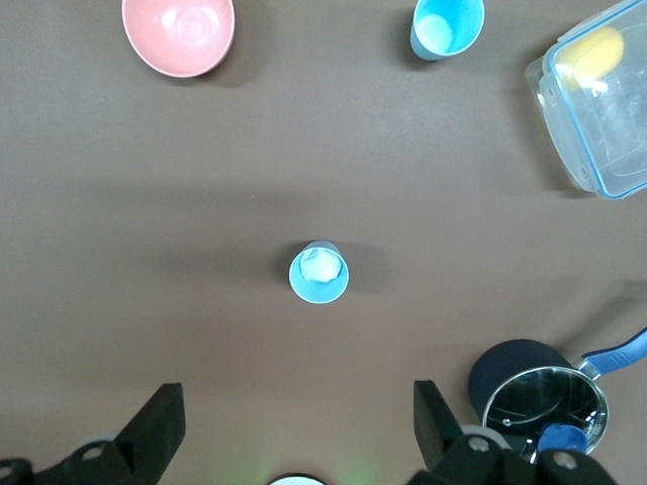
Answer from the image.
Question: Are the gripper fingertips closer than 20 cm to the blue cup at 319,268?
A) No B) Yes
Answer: A

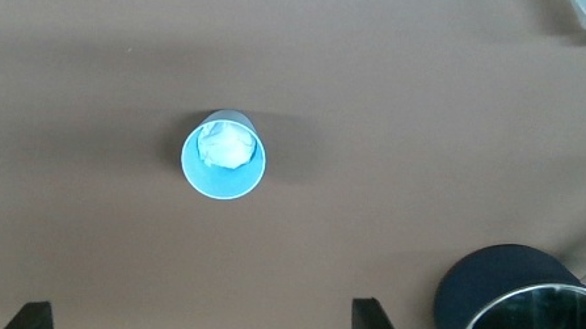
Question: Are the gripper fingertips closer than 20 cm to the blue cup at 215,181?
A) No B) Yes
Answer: A

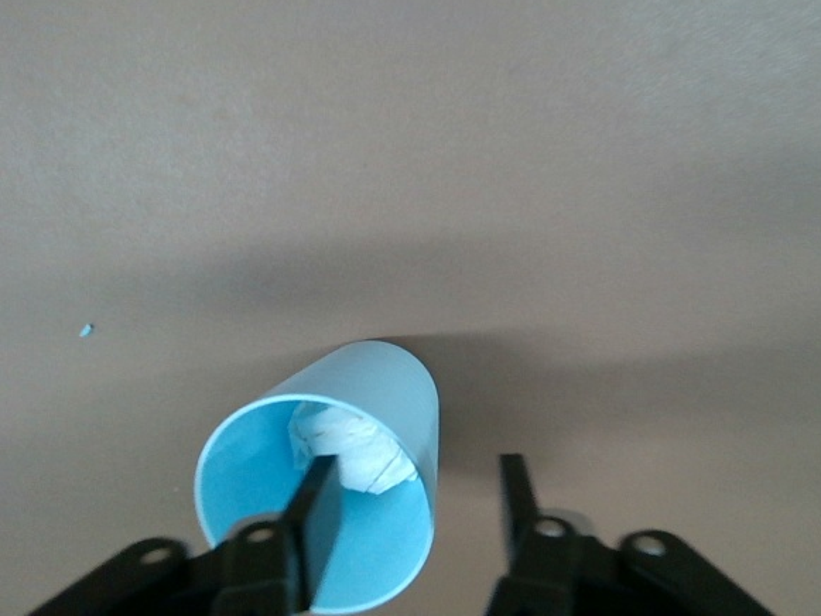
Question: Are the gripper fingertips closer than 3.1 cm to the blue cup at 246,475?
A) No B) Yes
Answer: A

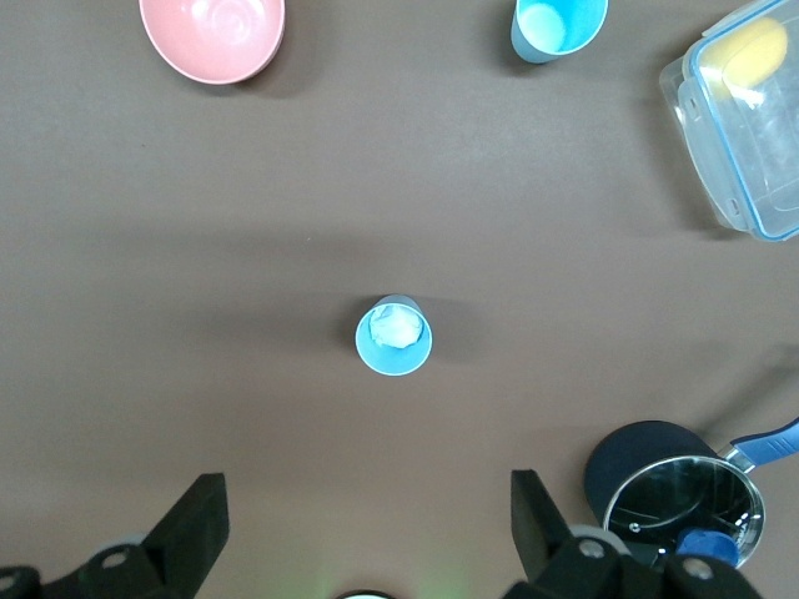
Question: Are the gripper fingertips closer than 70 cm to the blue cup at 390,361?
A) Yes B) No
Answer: A

